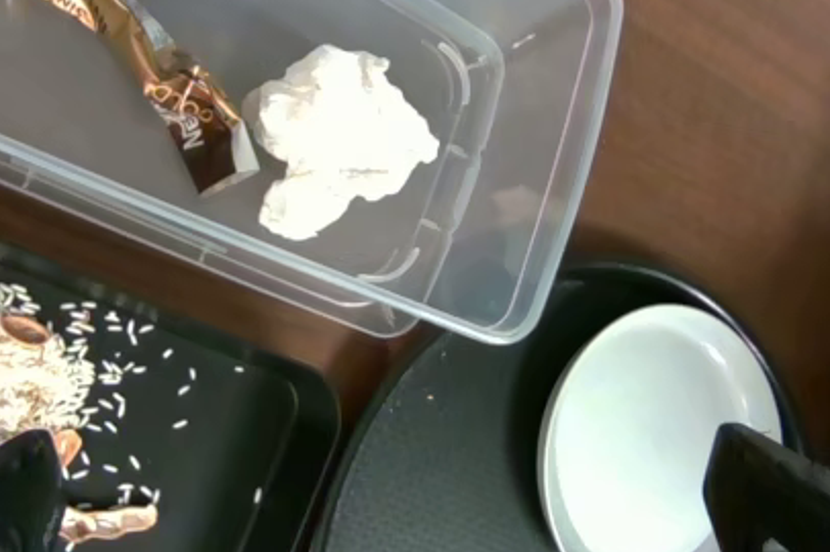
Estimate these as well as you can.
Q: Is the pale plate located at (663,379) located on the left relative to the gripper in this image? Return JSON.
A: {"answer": false}
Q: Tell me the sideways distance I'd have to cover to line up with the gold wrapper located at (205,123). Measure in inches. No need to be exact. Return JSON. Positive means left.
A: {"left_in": 3}
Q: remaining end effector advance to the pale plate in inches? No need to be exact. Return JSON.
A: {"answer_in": 11}
